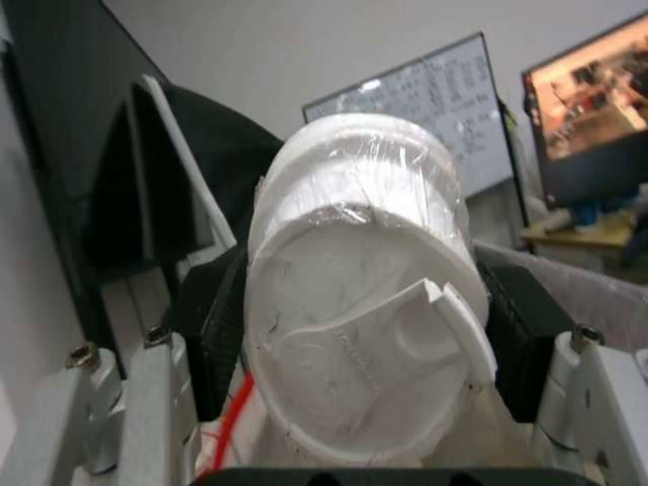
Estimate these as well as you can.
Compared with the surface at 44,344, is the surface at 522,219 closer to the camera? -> no
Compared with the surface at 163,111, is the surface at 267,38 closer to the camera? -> no
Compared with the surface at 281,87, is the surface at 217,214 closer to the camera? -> yes
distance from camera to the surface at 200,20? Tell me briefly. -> Somewhere near 7.8 feet.
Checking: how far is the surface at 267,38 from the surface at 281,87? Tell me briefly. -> The distance is about 0.9 feet.
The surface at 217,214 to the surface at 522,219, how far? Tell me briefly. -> It comes to 8.5 feet.
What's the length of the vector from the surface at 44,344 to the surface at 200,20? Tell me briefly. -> It's about 7.2 feet.
